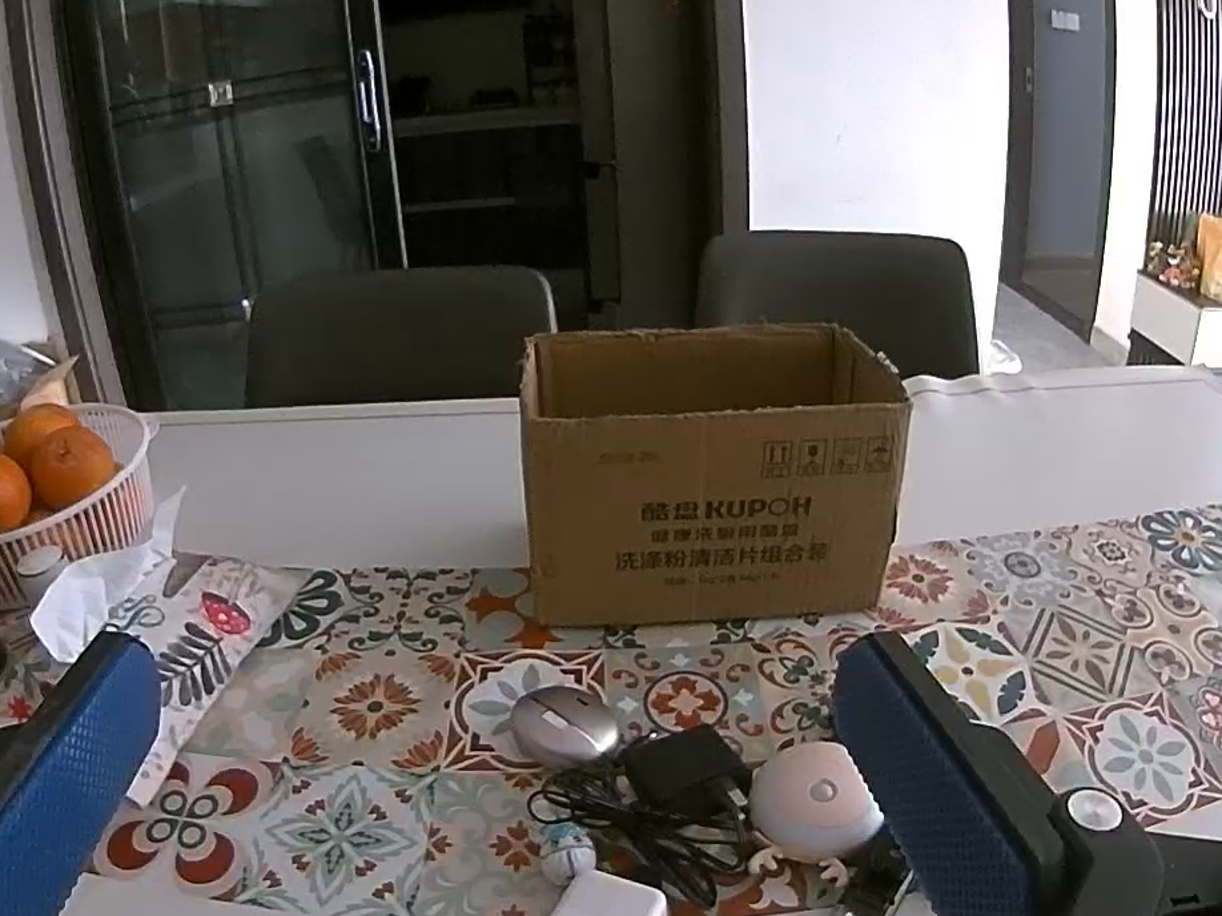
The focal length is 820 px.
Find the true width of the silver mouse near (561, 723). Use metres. 0.054 metres or so.
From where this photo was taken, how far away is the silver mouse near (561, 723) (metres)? Estimated at 0.405 metres.
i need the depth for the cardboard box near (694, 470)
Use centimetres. 45.0 centimetres, roughly.
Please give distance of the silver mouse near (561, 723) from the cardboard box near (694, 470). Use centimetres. Around 15.7 centimetres.
